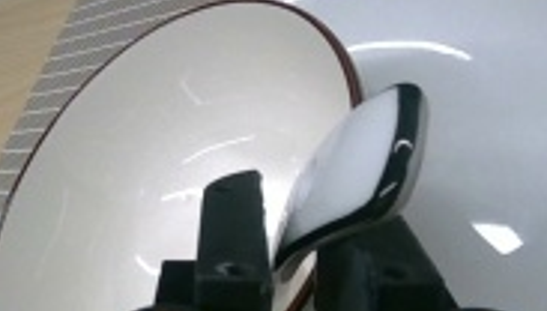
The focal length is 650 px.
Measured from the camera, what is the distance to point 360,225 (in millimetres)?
84

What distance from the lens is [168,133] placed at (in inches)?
7.68

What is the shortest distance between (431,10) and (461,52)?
1.8cm

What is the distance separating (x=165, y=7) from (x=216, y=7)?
0.166 meters

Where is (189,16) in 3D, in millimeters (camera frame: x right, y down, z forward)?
(-23, -38, 178)

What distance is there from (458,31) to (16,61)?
11.70 inches

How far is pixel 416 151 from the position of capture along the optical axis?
0.269 ft

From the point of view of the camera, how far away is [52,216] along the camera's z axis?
0.608 ft

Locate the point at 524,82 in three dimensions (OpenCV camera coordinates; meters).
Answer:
(0.069, -0.020, 0.185)

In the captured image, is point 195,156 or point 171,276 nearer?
point 171,276

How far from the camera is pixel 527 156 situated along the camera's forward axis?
6.92 inches

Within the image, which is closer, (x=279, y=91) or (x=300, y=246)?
(x=300, y=246)

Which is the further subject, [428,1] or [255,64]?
[428,1]

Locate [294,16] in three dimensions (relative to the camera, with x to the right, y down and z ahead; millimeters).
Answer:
(5, -33, 155)

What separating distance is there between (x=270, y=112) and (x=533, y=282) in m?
0.079

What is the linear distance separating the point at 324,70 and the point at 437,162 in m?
0.058

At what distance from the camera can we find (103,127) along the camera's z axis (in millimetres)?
192

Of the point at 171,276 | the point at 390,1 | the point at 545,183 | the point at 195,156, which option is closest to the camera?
the point at 171,276

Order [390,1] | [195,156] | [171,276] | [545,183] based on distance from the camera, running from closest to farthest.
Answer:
[171,276], [545,183], [195,156], [390,1]

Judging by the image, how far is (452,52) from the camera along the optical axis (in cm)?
20.5

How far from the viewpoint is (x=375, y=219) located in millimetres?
83

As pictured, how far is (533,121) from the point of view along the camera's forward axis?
0.179 m

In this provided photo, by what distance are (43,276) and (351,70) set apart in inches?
4.16
